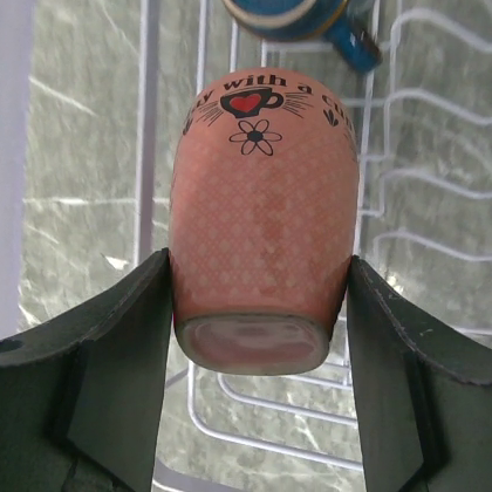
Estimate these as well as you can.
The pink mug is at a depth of 128 millimetres.
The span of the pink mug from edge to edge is 55 millimetres.
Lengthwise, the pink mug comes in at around 99 millimetres.
